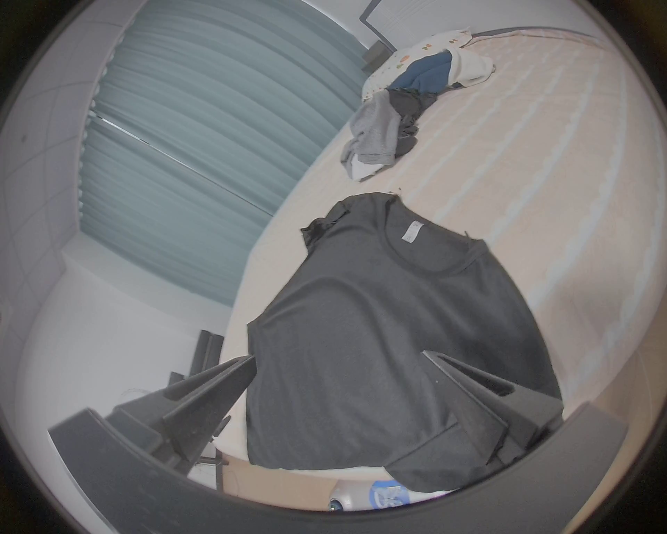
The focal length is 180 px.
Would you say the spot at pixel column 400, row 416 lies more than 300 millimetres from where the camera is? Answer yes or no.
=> no
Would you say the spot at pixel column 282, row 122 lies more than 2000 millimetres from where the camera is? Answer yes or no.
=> no
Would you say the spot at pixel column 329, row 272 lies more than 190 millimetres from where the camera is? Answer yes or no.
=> yes
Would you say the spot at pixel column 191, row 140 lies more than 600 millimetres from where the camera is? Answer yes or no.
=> yes
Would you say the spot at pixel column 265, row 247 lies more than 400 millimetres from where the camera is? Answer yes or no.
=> yes
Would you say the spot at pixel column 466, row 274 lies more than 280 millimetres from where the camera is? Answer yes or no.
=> no
